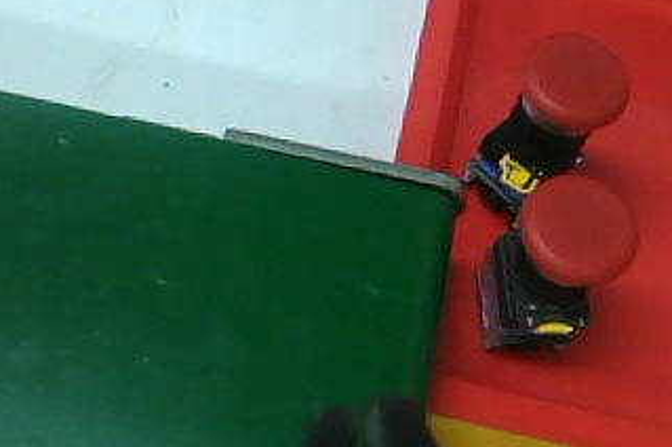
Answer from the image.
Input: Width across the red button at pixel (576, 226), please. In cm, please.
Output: 4 cm
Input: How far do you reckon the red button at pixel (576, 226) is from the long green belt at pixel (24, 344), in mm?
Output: 166 mm
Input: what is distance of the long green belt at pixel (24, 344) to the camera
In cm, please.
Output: 29 cm
